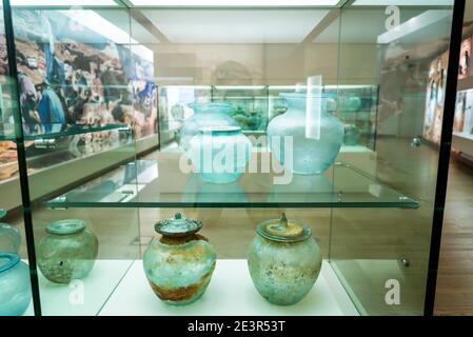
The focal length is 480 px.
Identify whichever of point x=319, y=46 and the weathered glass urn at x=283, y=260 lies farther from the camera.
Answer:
Point x=319, y=46.
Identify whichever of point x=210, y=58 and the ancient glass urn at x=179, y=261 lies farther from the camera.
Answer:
Point x=210, y=58.
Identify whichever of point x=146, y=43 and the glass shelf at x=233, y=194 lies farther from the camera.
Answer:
Point x=146, y=43.
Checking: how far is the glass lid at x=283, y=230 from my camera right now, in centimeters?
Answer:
About 142.1 centimeters.
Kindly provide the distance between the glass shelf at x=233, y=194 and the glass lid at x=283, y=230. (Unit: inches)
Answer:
About 8.0 inches.
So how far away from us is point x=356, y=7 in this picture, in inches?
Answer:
About 59.7 inches.
